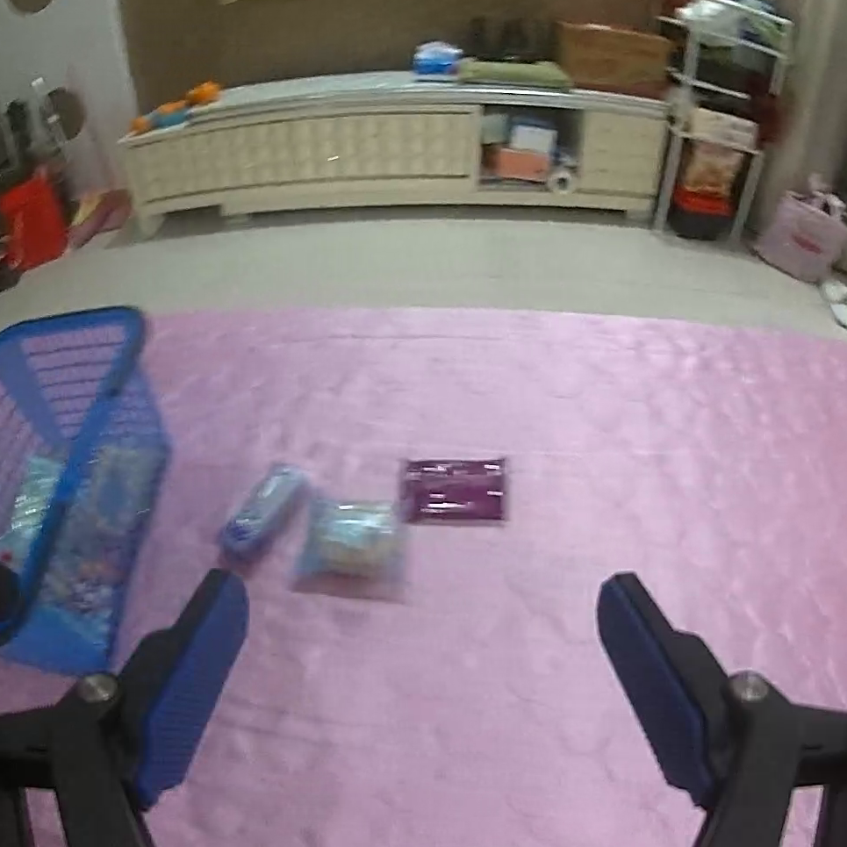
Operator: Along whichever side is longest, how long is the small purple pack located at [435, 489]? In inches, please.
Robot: approx. 2.8 in
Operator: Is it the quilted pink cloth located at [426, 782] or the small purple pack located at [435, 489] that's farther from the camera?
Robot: the small purple pack
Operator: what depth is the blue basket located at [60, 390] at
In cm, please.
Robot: approx. 37.1 cm
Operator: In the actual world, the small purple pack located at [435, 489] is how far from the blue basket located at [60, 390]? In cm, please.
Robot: approx. 31.7 cm
